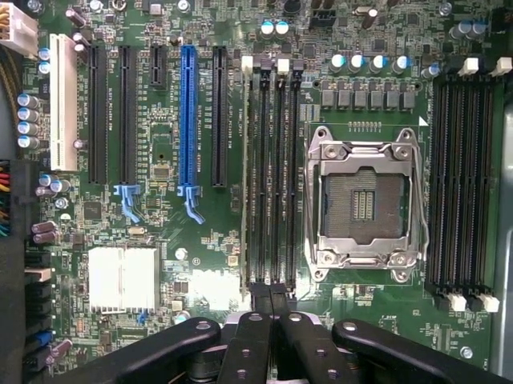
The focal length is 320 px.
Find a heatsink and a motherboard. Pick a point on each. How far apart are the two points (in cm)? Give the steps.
Heatsink: at (123, 275), depth ~ 20.5 cm
Motherboard: at (225, 146), depth ~ 20.8 cm
Offset across the image ~ 10.8 cm
Depth offset = 20.8 - 20.5 = 0.3 cm
Distance = sqrt(offset across the image**2 + depth offset**2) = sqrt(10.8**2 + 0.3**2) = 10.8 cm
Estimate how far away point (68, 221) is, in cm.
21.6
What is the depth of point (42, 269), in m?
0.21
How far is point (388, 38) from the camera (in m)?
0.21
